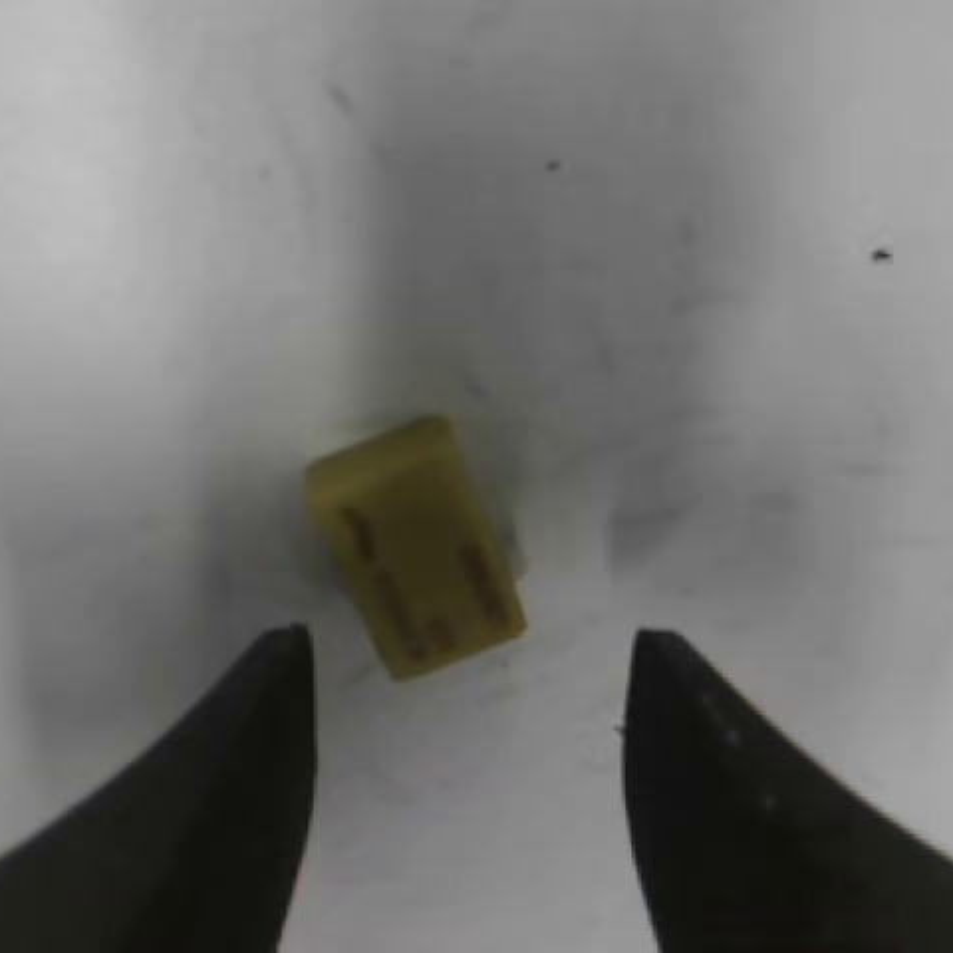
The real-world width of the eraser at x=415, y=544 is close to 2 cm.
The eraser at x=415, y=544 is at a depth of 14 cm.
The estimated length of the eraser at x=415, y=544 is 4 cm.
